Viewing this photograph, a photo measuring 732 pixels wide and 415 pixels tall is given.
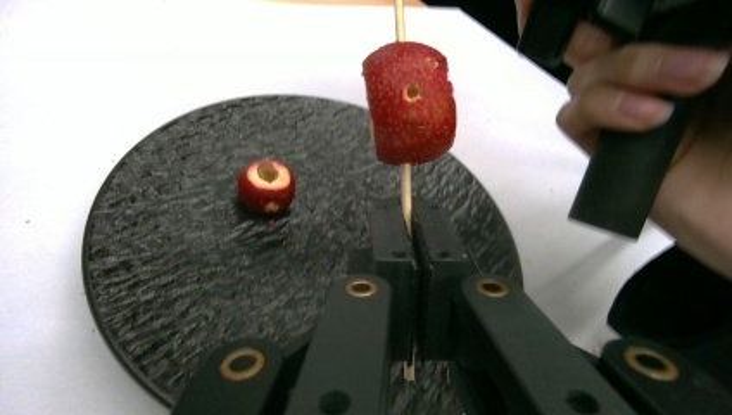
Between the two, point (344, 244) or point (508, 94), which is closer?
point (344, 244)

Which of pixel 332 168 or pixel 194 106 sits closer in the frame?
pixel 332 168

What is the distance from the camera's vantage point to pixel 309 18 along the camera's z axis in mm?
395

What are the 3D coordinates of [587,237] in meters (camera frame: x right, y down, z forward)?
(0.160, 0.022, 0.269)

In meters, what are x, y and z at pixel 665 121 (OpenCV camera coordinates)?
(0.100, -0.029, 0.124)

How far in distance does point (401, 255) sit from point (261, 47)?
30.7 centimetres

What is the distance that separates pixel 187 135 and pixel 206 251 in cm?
7.3

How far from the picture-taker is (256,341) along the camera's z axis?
2.47 inches

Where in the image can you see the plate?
[163, 260]

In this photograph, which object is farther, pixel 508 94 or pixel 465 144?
pixel 508 94

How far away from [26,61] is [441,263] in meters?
0.30

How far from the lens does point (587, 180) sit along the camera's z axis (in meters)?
0.14

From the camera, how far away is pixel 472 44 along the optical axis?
47.1cm

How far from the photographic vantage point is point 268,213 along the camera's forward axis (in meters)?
0.20

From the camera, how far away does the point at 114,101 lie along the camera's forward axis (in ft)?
0.78

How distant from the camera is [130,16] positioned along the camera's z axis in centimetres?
30.6

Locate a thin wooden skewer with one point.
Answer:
(406,187)

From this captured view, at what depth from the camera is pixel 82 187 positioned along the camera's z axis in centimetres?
18.9

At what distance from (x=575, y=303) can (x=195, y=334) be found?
0.681 ft
